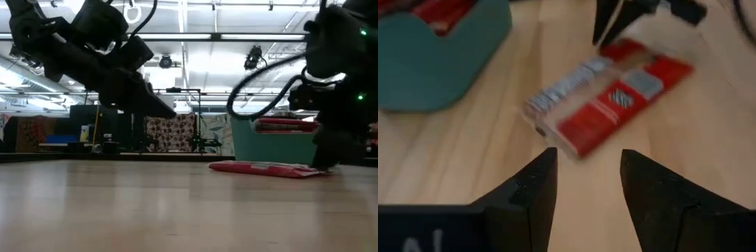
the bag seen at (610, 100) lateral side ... Right.
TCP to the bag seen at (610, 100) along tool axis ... 146 millimetres.
